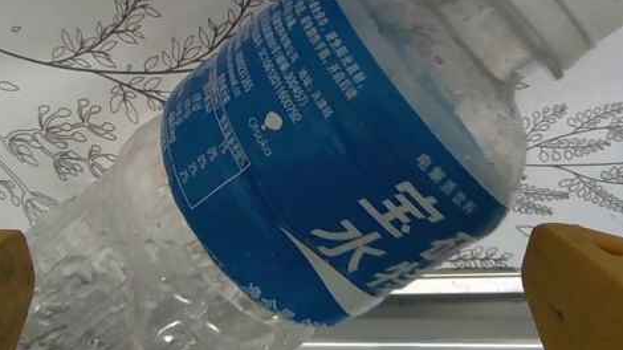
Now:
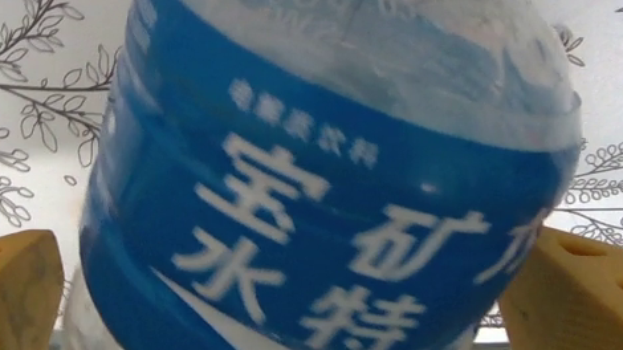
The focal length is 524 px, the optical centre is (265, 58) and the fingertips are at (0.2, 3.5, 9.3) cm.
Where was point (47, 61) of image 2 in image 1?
[131, 50]
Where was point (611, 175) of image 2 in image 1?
[590, 135]
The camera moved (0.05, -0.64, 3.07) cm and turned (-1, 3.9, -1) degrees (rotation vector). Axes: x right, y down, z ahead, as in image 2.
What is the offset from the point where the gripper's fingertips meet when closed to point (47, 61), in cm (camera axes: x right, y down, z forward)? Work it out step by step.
In image 1: (131, 50)
Lens distortion: small
Without the rotation = (131, 50) rotated by (1, -3.9, 1) degrees = (92, 38)
Disparity in x = 92 − 47 = 45 px
Pixels from centre = 92 − 265 = -173 px
Depth = (focal length × move right − pixels from centre × move ahead) ÷ disparity = (524 × 0.05 − (-173) × 3.07) ÷ 45 = (26.2 − (-531.11)) ÷ 45 = 557.31 ÷ 45 = 12.4 cm
Right of the camera = (x − centre x) × depth ÷ focal length = (47 − 265) × 12.4 ÷ 524 = -5.2 cm
Down from the camera = (y − centre y) × depth ÷ focal length = (61 − 58) × 12.4 ÷ 524 = 0.1 cm
Offset = (right, down, depth) − fingertips = (-5.2, 0.1, 12.4) − (0.2, 3.5, 9.3) = (-5.4, -3.4, 3.1) cm
Between the fingers? no
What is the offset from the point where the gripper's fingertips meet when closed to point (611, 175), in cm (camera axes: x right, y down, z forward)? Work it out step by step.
In image 1: (590, 135)
Lens distortion: small
Without the rotation = (590, 135) rotated by (1, -3.9, 1) degrees = (541, 128)
Disparity in x = 541 − 611 = -70 px
Pixels from centre = 541 − 265 = 276 px
Depth = (focal length × move right − pixels from centre × move ahead) ÷ disparity = (524 × 0.05 − 276 × 3.07) ÷ (-70) = (26.2 − 847.32) ÷ (-70) = -821.12 ÷ (-70) = 11.7 cm
Right of the camera = (x − centre x) × depth ÷ focal length = (611 − 265) × 11.7 ÷ 524 = 7.7 cm
Down from the camera = (y − centre y) × depth ÷ focal length = (175 − 58) × 11.7 ÷ 524 = 2.6 cm
Offset = (right, down, depth) − fingertips = (7.7, 2.6, 11.7) − (0.2, 3.5, 9.3) = (7.5, -0.9, 2.4) cm
Between the fingers? no
